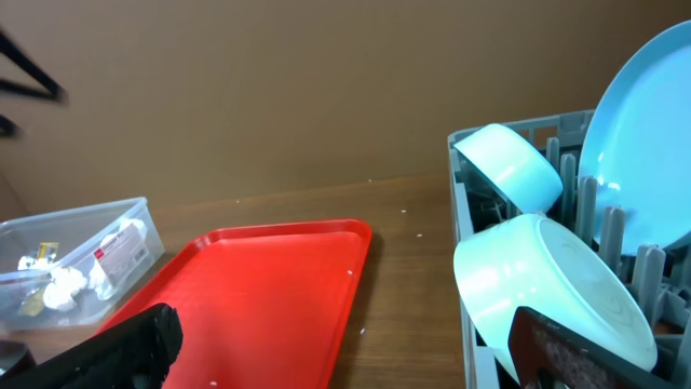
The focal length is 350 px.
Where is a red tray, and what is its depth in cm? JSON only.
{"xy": [257, 284], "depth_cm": 43.7}
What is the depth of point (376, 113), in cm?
59.2
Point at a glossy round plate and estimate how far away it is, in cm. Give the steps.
Location: (637, 155)
Endpoints: (634, 54), (634, 252)
Size in the image = 252 − 54 = 198 px
True size ≈ 18.0 cm
Distance = focal length × true size ÷ size in the image = 350 × 18.0 ÷ 198 = 31.8 cm
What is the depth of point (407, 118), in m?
0.586
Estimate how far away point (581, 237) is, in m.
0.336
